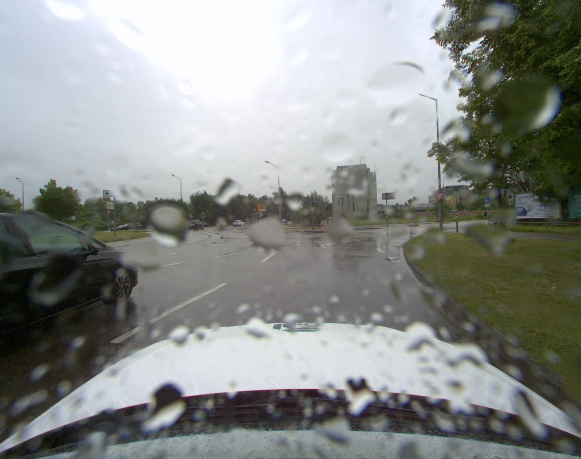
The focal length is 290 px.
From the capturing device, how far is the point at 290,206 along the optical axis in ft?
255

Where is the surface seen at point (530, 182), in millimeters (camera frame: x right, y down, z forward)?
(7089, -1402, 8469)

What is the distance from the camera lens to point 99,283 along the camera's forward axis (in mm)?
4555

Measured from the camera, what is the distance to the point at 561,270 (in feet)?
24.0

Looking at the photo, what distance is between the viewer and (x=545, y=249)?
11402 millimetres

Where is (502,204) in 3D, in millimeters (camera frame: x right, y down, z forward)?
(10688, -1277, 14519)

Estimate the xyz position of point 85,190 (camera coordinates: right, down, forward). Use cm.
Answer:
(-1319, -252, 1860)

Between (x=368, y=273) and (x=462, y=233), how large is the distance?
57.9ft

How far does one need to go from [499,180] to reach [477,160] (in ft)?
8.25

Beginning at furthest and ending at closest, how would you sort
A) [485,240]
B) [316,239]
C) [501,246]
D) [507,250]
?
1. [316,239]
2. [485,240]
3. [501,246]
4. [507,250]

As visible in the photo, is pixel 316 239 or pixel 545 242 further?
pixel 316 239

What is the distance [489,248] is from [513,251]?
1.06 m

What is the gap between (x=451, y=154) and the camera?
15335 millimetres

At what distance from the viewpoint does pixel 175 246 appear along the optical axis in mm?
14655

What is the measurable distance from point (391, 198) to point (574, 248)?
2392cm

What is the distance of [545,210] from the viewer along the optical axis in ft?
87.4

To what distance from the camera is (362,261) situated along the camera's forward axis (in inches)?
366

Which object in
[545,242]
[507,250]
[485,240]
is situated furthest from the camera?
[485,240]

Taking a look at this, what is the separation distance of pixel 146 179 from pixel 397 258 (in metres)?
17.7

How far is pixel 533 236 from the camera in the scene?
17.4 meters

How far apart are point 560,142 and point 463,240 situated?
9.98 m

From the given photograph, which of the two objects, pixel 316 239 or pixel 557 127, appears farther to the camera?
pixel 316 239

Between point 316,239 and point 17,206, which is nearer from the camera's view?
point 316,239
